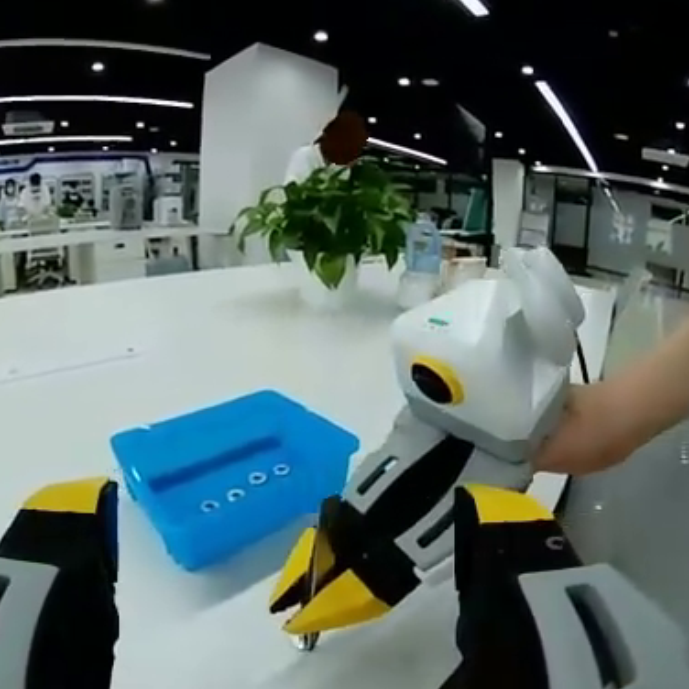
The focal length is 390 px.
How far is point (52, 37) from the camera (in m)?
2.342
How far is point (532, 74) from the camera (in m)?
2.767
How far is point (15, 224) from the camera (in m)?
4.206
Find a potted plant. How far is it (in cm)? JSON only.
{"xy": [328, 217], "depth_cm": 72.7}
